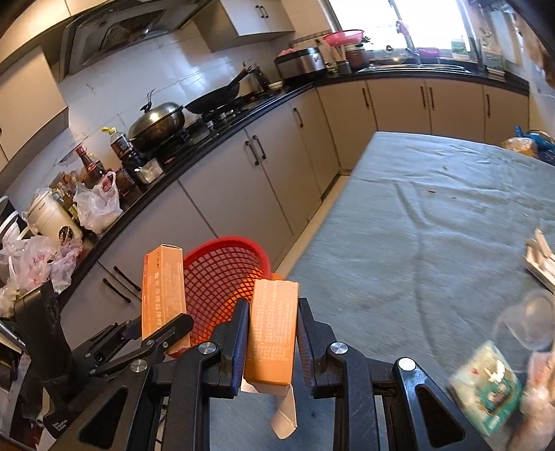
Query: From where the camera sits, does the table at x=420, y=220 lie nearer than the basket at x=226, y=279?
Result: Yes
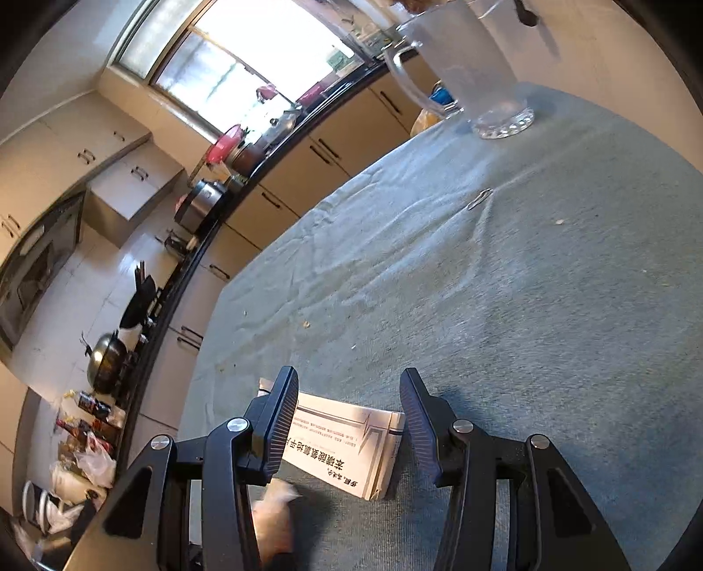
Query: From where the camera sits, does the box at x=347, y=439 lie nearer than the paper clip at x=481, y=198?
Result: Yes
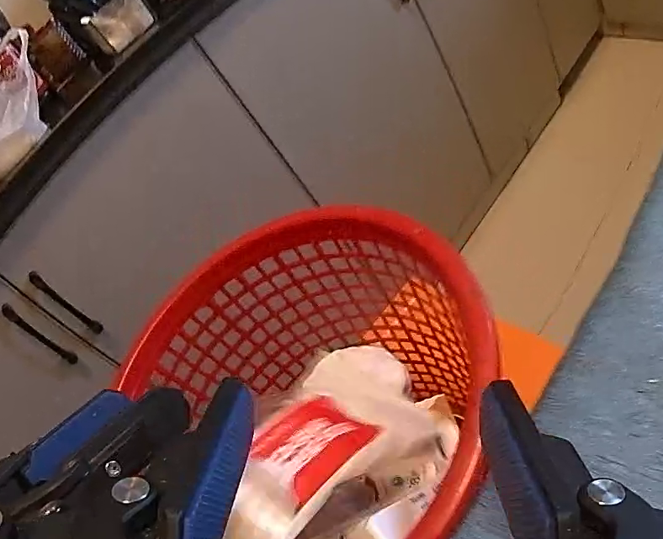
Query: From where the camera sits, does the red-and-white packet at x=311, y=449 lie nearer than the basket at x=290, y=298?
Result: Yes
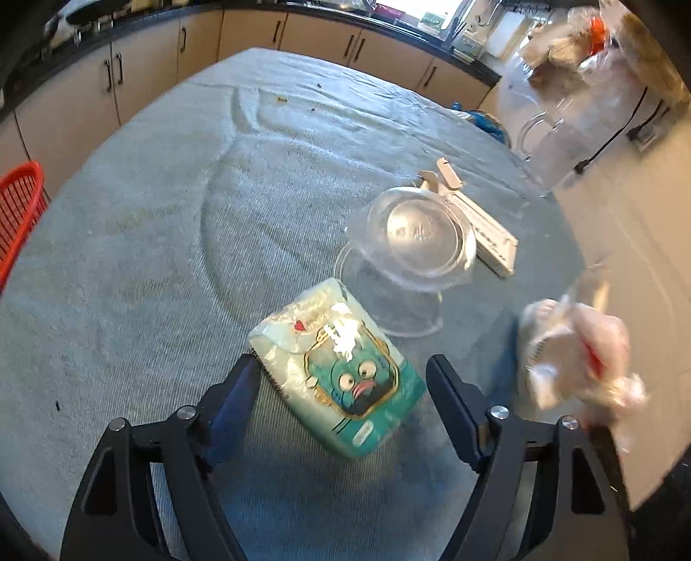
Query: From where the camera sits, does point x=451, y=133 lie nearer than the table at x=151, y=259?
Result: No
